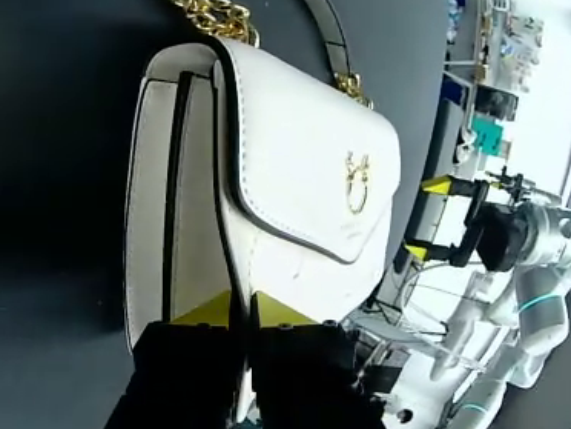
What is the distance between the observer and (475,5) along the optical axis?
11.252 ft

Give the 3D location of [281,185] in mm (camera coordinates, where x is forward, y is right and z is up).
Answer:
(106, -1, 9)

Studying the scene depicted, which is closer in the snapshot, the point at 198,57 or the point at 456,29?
the point at 198,57

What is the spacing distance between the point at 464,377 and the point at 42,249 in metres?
5.296

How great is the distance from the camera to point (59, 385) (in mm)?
119

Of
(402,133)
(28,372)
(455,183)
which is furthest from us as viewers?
(402,133)

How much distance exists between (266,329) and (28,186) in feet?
0.301

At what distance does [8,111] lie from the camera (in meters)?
0.070

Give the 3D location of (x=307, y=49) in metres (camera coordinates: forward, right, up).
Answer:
(0.191, 0.017, 0.105)

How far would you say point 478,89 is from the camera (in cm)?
384.7

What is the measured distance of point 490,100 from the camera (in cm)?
379.5

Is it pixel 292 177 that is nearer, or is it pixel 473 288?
pixel 292 177

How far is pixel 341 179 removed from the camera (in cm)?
13.8

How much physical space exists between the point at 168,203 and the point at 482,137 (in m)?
4.933

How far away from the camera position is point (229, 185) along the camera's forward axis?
0.306 ft

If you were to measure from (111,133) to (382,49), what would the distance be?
11.52 inches

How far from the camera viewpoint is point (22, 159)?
0.263ft

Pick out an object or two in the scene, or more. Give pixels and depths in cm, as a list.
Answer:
- bag [290,168]: 10.9 cm
